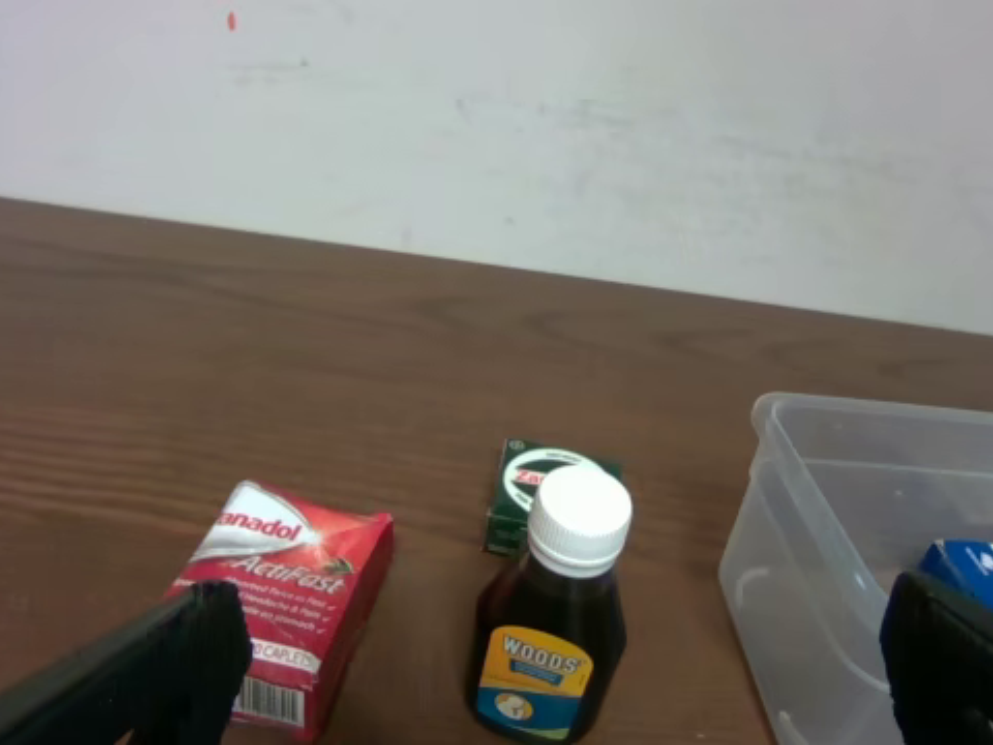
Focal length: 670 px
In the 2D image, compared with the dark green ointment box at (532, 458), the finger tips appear lower.
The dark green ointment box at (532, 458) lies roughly 24.9 cm from the fingertips.
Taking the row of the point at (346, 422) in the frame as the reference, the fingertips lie below it.
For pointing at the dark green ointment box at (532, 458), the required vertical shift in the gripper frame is down.
